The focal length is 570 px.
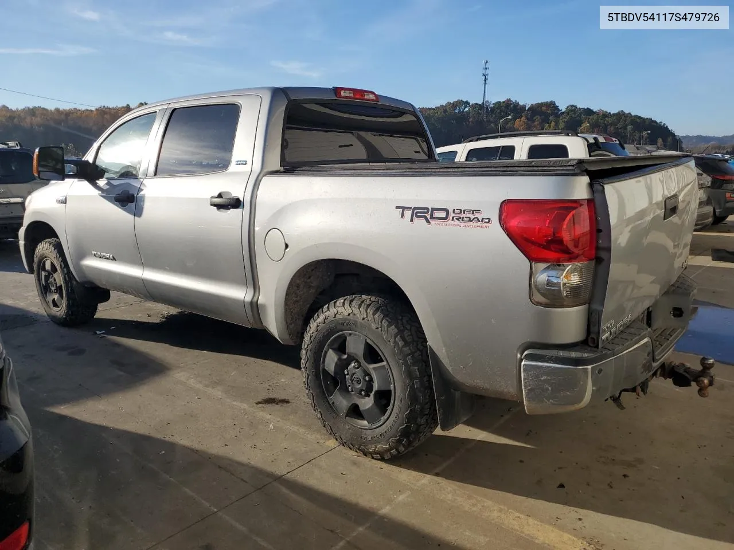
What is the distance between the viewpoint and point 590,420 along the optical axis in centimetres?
342

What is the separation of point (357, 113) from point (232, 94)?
911mm

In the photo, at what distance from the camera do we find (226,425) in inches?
134

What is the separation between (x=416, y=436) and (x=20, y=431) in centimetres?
176

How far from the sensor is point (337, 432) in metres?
3.10

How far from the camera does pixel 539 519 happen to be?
2.52 metres

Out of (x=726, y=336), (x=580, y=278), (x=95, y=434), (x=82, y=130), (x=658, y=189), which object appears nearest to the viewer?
(x=580, y=278)

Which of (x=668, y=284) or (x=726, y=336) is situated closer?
(x=668, y=284)

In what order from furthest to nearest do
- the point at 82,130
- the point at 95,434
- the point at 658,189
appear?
1. the point at 82,130
2. the point at 95,434
3. the point at 658,189

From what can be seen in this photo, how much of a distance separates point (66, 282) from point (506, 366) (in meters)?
4.27

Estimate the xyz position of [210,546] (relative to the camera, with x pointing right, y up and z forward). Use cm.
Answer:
(-65, -114, 237)

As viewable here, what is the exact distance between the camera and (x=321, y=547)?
234 centimetres

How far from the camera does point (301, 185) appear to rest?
3084mm

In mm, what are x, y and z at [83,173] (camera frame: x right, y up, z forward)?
(-2275, 817, 4543)

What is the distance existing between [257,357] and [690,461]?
3.06 meters

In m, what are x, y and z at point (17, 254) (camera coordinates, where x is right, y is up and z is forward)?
(-6.41, 0.38, 10.39)

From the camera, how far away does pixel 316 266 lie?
3205 millimetres

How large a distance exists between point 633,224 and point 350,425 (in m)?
1.72

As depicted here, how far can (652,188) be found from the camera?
8.68ft

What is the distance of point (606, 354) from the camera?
7.53 feet

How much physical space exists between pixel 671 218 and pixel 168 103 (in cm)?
343

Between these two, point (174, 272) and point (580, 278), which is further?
point (174, 272)

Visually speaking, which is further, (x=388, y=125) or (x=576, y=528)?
(x=388, y=125)
